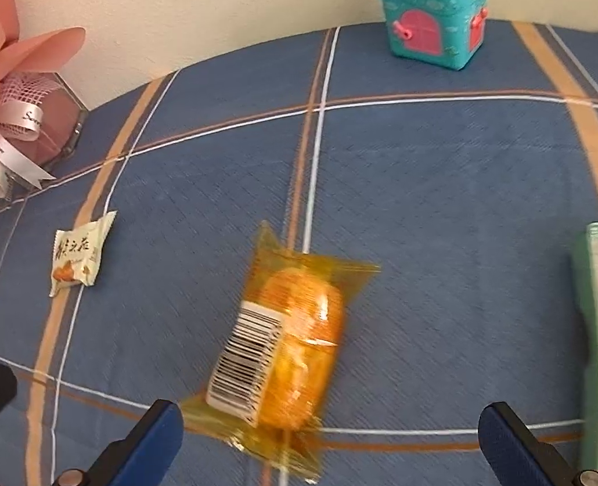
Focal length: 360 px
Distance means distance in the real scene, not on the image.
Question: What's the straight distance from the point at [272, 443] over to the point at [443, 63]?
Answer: 0.303 metres.

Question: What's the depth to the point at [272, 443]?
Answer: 0.145 metres.

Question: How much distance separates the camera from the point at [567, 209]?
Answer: 0.170 metres.

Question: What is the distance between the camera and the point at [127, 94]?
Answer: 0.429 metres.

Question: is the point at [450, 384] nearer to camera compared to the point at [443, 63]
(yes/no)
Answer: Yes.

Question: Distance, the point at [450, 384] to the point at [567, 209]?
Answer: 0.129 metres.

